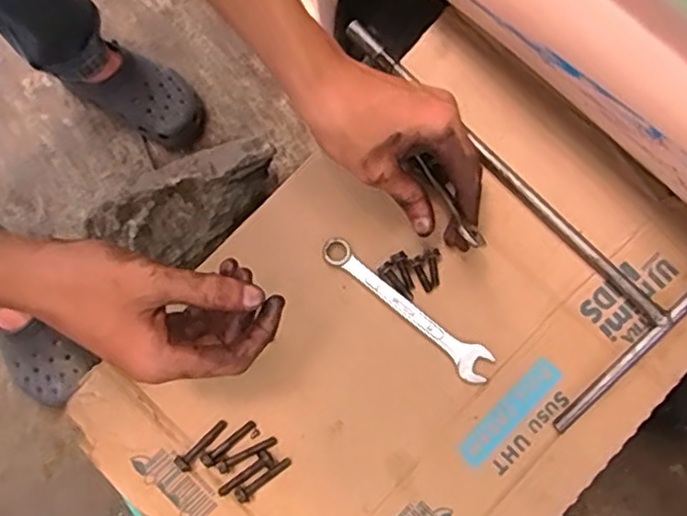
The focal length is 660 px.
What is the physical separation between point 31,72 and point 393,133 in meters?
0.845

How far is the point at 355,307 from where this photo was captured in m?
0.455

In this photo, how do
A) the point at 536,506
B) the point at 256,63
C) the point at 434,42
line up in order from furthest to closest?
the point at 256,63
the point at 434,42
the point at 536,506

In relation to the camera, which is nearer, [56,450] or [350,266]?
[350,266]

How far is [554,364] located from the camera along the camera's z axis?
0.426 meters

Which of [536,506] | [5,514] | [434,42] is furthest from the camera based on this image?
[5,514]

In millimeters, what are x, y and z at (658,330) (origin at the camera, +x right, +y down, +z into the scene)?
(204, 47, 408)

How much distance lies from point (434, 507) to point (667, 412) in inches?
10.94

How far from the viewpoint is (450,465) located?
1.378ft

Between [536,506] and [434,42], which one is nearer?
[536,506]

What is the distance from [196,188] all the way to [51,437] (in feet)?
1.275

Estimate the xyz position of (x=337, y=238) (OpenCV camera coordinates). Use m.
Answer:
(-0.003, -0.012, 0.460)

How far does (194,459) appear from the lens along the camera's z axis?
0.429 metres

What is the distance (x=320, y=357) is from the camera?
1.480 ft

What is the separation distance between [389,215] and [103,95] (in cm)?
67.8

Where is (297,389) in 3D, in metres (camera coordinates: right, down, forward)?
(-0.031, 0.090, 0.446)

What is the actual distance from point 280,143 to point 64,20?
309 mm

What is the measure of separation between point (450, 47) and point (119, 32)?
2.506 ft

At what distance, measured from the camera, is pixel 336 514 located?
0.420 m

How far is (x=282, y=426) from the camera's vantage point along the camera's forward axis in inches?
17.29

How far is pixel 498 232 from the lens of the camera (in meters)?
0.457

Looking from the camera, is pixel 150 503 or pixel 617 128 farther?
pixel 150 503

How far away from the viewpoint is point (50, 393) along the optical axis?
0.877m
